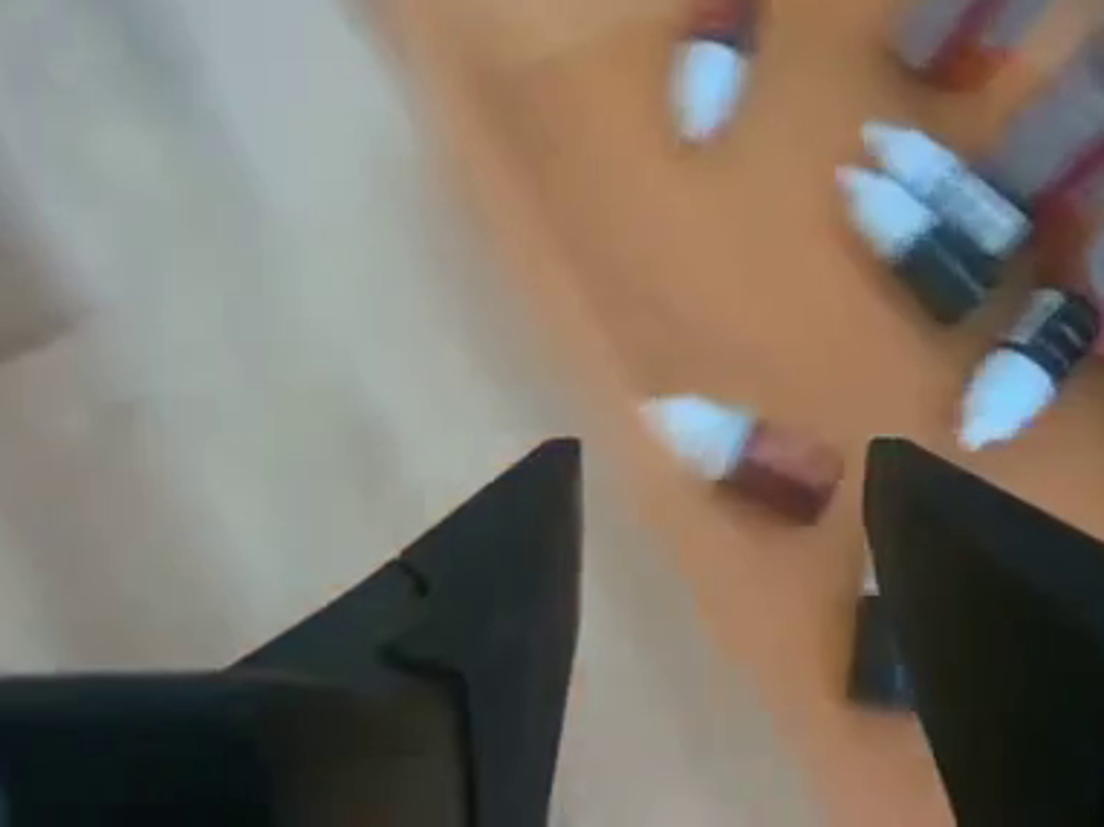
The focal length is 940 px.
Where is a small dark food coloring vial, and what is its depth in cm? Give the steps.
Pixel: (1047, 345)
Opposite edges: (995, 350), (1053, 392)
Apparent span = sqrt((1053 - 995)**2 + (392 - 350)**2) = 72 px
Actual span ~ 1.7 cm
Distance = focal length * actual span / apparent span = 940 * 1.7 / 72 = 22.2 cm
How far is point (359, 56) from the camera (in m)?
0.25
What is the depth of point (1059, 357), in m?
0.23
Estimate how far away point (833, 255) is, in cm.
25.0
